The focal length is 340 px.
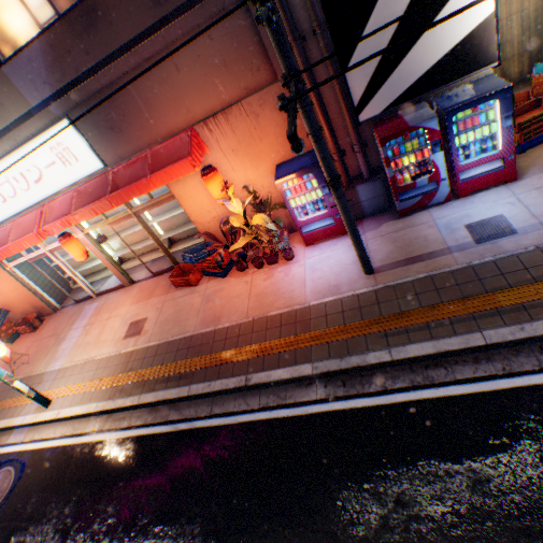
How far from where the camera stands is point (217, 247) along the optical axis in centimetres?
904

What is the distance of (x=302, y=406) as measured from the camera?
20.4ft

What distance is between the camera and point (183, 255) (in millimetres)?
9436

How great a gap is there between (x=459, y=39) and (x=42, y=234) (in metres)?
10.8

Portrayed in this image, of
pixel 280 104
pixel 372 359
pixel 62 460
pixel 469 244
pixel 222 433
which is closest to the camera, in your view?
pixel 280 104

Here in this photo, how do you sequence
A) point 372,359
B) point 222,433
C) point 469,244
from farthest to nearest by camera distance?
point 469,244, point 222,433, point 372,359

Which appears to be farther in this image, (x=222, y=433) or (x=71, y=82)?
(x=71, y=82)

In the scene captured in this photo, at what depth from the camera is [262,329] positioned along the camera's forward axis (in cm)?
766

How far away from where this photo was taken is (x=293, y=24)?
20.6 feet

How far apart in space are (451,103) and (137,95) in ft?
22.2

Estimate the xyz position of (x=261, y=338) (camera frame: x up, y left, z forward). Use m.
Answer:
(-1.43, 0.23, 7.49)

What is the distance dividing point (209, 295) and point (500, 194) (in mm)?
7182

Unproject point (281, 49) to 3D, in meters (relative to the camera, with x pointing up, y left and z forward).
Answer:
(3.10, -0.12, 4.74)

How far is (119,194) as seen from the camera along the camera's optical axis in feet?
26.8

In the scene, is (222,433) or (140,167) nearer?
(222,433)

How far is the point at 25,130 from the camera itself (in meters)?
8.16

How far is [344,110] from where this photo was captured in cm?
725

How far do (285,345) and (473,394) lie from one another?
10.5 feet

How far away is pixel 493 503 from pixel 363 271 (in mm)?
4190

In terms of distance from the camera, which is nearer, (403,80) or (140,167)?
(403,80)

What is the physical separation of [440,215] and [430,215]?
198 millimetres

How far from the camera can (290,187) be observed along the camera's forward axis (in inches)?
322

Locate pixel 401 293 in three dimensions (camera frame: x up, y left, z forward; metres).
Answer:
(-0.40, -2.46, 6.80)
